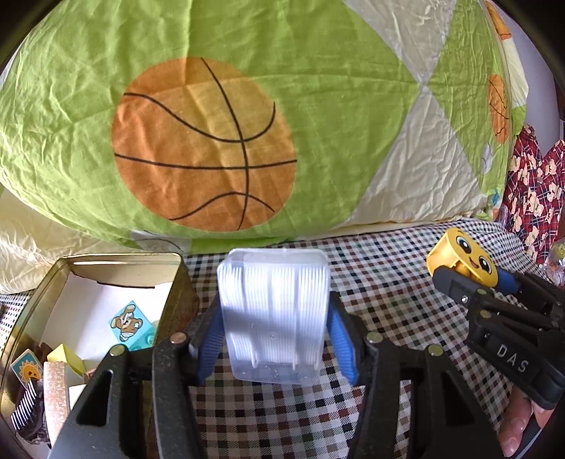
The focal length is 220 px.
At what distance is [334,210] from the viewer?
0.716 ft

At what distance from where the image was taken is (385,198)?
230 millimetres

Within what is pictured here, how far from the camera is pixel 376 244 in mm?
258

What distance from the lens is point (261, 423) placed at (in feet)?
0.340

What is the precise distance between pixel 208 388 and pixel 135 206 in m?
0.158

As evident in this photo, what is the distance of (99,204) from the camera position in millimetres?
146

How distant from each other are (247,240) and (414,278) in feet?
0.644

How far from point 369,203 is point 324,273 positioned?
0.553 feet

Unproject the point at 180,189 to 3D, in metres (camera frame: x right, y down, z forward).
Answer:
(-0.077, -0.042, 0.160)

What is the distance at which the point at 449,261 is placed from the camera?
0.115 meters

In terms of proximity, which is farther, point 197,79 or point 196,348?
point 197,79

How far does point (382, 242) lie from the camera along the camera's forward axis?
261 millimetres

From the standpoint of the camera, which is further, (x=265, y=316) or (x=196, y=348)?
(x=265, y=316)

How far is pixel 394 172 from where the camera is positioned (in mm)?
210

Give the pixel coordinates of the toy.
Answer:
(463, 261)

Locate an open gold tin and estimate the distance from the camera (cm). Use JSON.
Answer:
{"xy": [117, 260], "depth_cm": 17.5}

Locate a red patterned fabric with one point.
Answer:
(533,198)

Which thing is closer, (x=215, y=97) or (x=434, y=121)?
(x=215, y=97)

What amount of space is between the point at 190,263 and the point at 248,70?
0.207 meters

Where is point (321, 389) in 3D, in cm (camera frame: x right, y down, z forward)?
(3.2, 10.5, 12.4)

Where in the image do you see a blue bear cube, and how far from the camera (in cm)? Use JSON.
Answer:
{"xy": [130, 327], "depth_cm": 12.2}
